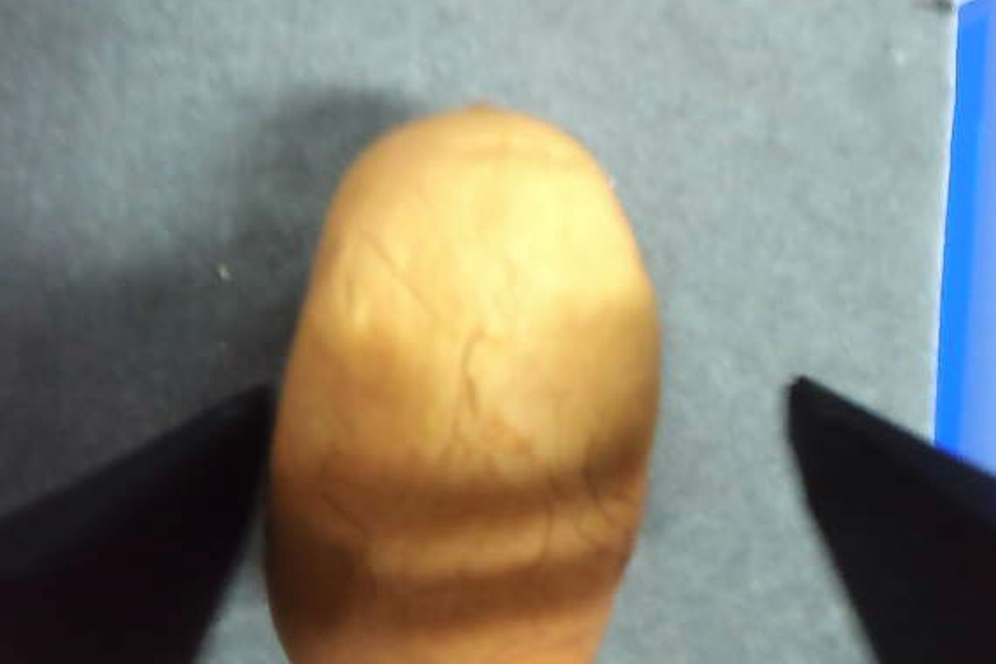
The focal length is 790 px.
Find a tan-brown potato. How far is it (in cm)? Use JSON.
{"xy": [469, 402], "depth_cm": 9.6}
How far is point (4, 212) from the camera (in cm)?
14.1
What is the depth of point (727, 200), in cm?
16.7
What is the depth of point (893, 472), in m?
0.101
